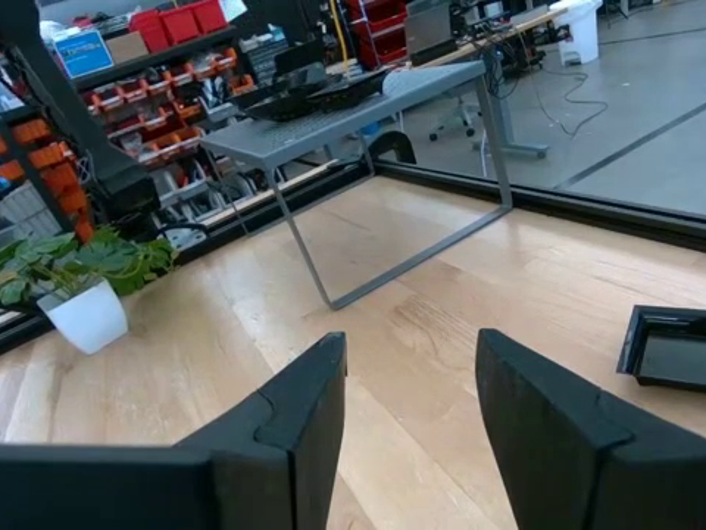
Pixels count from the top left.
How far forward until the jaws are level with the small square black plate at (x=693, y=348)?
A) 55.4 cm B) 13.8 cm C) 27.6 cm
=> B) 13.8 cm
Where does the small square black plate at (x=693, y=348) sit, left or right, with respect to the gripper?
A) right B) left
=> A) right
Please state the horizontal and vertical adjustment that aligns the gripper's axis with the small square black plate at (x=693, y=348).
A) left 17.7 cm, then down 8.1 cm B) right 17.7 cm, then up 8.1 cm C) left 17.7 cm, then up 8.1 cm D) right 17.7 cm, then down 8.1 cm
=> D) right 17.7 cm, then down 8.1 cm
